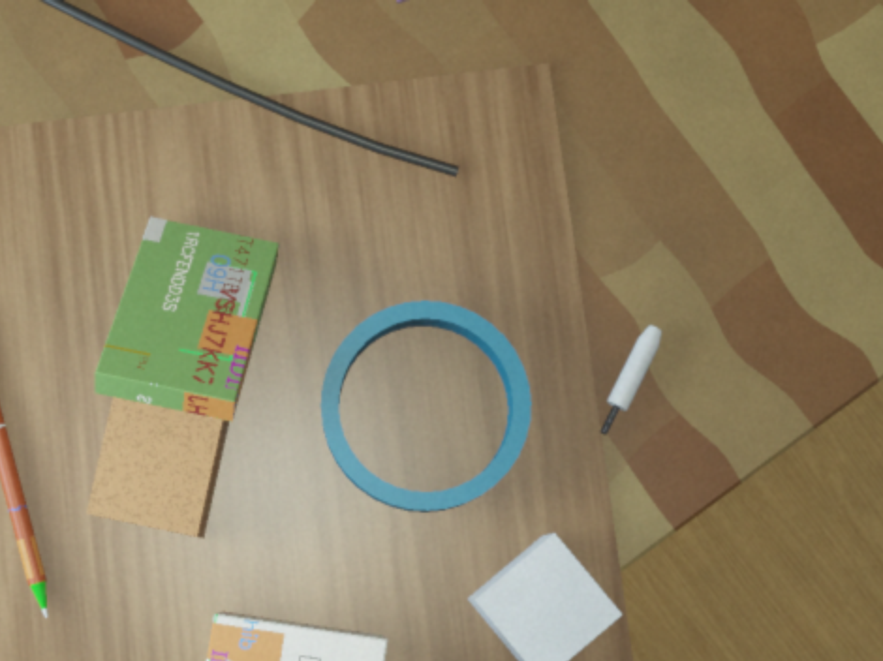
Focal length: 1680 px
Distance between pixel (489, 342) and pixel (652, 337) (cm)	7.6
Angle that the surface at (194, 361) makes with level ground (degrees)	32
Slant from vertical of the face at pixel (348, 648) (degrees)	90
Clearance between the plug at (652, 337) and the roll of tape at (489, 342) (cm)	3.3
